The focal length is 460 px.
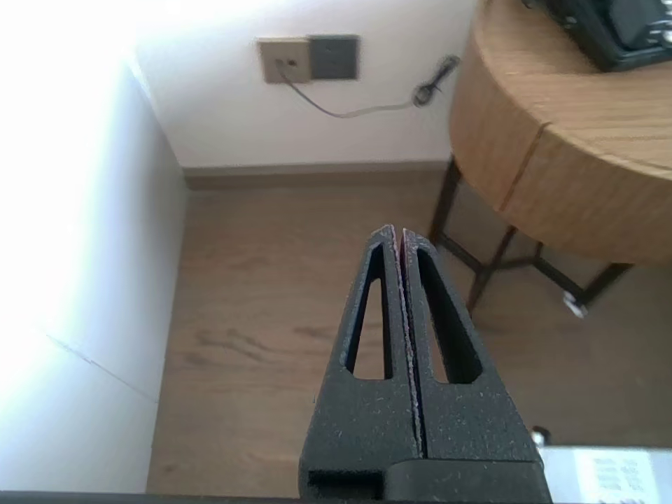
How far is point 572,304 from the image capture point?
3.099ft

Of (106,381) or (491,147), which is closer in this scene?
(491,147)

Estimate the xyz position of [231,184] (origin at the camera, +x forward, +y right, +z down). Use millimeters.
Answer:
(1125, -257, -165)

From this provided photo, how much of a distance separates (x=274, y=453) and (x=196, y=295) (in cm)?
37.0

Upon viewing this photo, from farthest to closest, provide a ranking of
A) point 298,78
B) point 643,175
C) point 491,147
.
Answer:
point 298,78
point 491,147
point 643,175

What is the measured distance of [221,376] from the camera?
0.903 meters

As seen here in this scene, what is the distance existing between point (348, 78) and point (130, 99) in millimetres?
391

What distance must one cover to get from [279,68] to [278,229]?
1.215 feet

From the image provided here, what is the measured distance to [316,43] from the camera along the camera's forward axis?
0.794 meters

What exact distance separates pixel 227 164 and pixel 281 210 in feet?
0.533

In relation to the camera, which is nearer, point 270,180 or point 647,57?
point 647,57

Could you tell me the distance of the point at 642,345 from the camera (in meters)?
0.899

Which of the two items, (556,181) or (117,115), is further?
(117,115)

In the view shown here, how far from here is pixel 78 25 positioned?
656 millimetres

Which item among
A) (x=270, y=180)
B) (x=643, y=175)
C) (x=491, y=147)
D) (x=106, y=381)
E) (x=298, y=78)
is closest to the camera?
(x=643, y=175)

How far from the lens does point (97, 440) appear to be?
666 mm

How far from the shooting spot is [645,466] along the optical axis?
571mm

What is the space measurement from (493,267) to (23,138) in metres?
0.750

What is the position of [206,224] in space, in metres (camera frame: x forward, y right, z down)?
(1.089, -0.308, -0.065)

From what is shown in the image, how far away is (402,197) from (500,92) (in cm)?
64.5

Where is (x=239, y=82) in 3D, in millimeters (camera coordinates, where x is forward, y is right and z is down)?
(868, -183, -320)

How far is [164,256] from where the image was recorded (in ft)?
3.094

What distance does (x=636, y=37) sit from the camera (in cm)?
44.6
